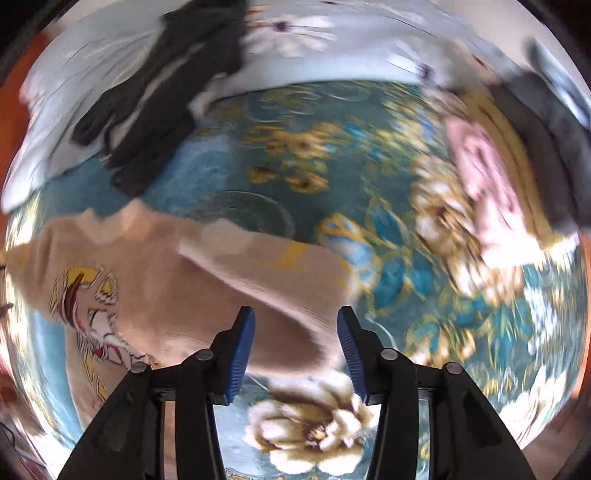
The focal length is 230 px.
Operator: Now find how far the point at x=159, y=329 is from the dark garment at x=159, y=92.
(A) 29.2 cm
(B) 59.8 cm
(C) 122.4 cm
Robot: A
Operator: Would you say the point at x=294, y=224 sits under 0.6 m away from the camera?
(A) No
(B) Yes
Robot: B
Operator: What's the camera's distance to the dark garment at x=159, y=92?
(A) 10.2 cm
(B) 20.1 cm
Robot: B
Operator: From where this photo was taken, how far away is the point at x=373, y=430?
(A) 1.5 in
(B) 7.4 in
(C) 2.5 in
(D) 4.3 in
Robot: B
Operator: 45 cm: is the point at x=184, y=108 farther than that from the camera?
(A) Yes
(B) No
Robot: B
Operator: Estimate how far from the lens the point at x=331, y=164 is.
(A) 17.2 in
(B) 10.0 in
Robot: B
